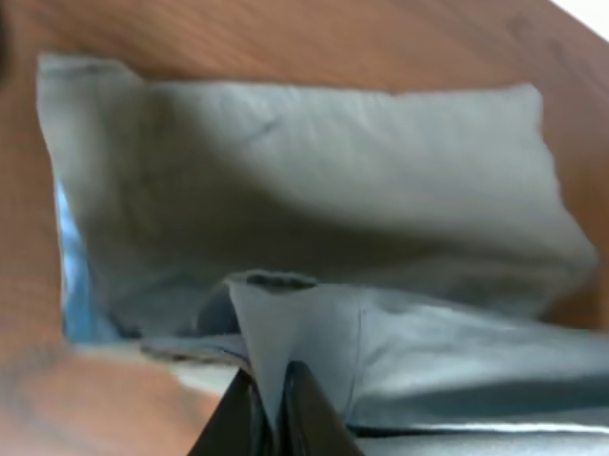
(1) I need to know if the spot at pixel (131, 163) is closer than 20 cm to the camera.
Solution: no
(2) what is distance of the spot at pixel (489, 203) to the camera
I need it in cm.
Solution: About 50 cm from the camera.
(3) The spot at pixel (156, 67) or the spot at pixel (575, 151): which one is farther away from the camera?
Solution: The farther one is the spot at pixel (575, 151).
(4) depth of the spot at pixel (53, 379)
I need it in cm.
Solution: It's about 26 cm away.
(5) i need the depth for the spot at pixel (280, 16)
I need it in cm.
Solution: About 40 cm.
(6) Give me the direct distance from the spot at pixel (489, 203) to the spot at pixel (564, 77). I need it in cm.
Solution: They're about 26 cm apart.
